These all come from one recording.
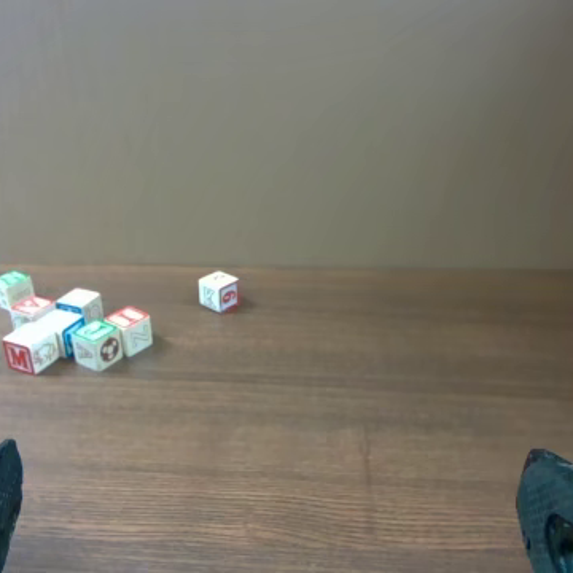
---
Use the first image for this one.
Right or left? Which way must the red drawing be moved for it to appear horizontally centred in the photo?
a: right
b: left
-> a
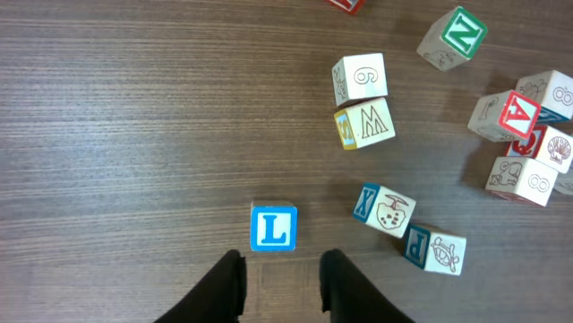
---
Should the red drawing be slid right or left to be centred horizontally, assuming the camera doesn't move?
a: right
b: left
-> b
